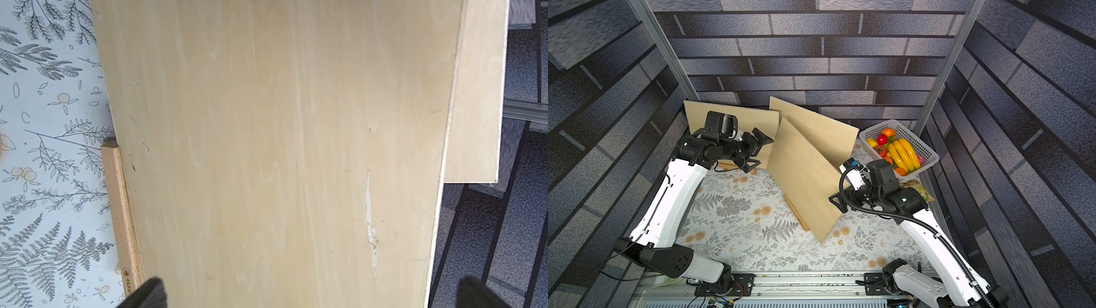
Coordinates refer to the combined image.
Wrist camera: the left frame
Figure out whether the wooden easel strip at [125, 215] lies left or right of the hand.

Left.

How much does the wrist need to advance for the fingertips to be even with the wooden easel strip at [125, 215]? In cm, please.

17.8 cm.

